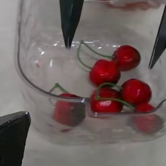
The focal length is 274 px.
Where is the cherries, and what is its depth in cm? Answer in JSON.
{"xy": [106, 72], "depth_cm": 27.6}
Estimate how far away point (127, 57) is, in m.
0.30
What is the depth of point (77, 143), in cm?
24.0
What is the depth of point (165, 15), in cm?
22.1
